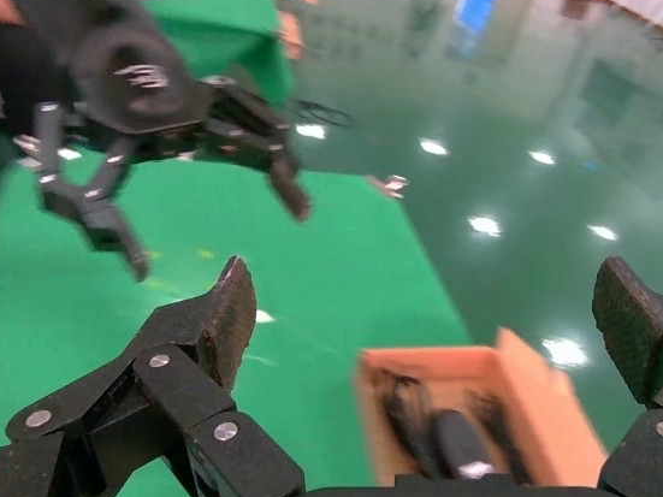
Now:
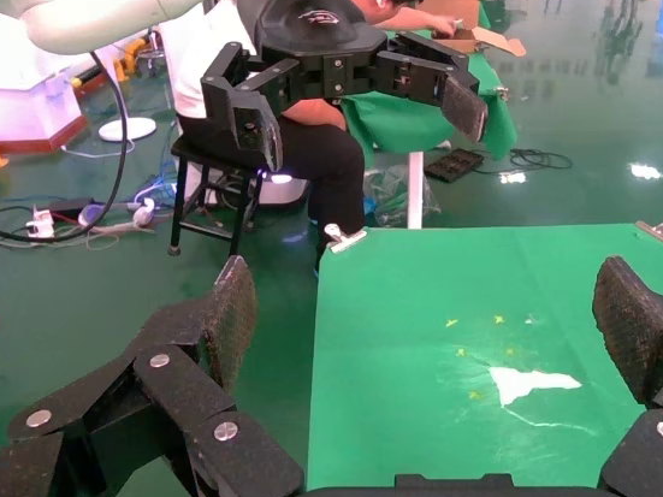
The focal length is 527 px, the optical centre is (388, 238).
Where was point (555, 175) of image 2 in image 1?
[338, 132]
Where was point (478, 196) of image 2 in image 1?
hidden
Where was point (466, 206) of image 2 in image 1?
hidden
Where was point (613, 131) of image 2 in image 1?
[402, 101]
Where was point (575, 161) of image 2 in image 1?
[363, 124]
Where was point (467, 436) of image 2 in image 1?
hidden
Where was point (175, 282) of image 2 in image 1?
out of view
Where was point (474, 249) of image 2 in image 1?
[204, 184]
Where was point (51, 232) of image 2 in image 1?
out of view
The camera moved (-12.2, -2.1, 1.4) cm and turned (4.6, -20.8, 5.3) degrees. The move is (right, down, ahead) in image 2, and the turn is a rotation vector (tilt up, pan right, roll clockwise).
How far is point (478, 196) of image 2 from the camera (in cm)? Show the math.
Match in image 1: hidden, so can't triangulate
Depth by eye ≈ 226.0 cm
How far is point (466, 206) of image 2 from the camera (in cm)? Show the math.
Match in image 1: hidden, so can't triangulate
Depth by eye ≈ 219.9 cm
